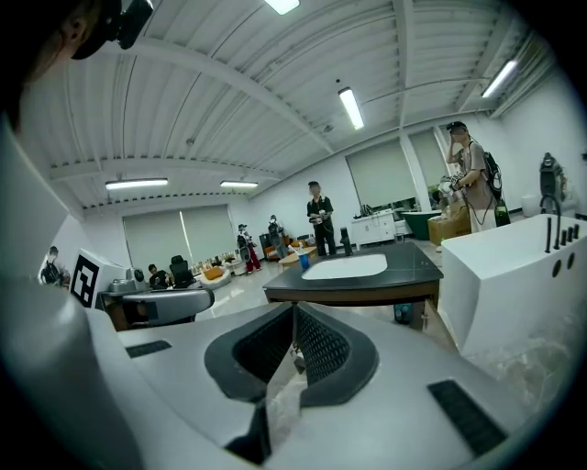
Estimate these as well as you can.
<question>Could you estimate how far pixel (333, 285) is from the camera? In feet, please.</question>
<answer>1.8 ft</answer>
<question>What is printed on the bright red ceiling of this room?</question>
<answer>The ceiling is white, not red.</answer>
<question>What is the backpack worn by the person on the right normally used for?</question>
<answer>It is used for carrying belongings on a person's back.</answer>
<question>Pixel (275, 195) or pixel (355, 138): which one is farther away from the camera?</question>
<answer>pixel (275, 195)</answer>
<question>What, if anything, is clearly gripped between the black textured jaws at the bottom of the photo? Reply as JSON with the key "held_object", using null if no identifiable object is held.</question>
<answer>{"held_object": null}</answer>
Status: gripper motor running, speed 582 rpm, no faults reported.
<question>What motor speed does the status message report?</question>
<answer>The status message reports a motor speed of 582 rpm.</answer>
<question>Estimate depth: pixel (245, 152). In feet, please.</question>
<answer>9.0 ft</answer>
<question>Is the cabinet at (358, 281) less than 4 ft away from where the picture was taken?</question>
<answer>yes</answer>
